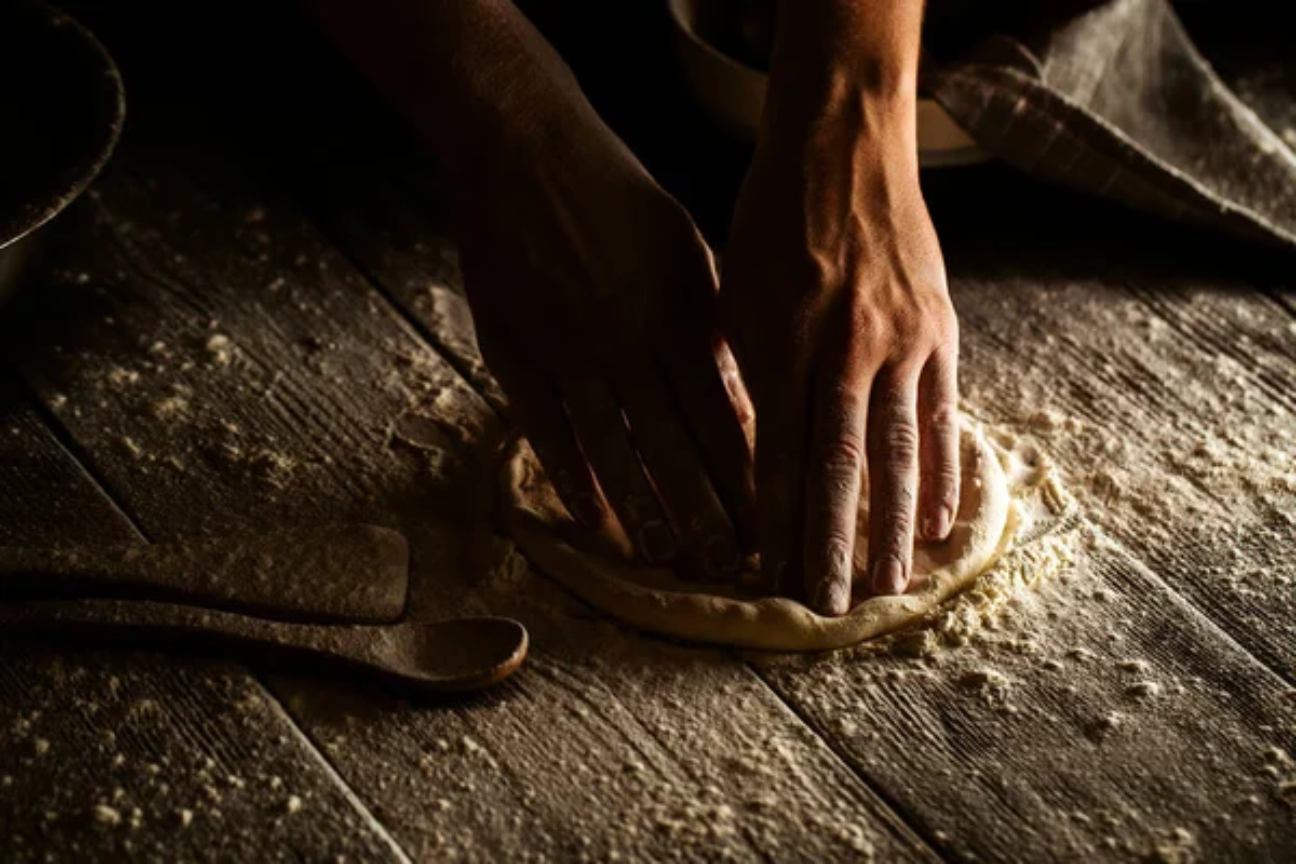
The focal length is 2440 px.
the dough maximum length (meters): 0.190
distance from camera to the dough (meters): 0.863
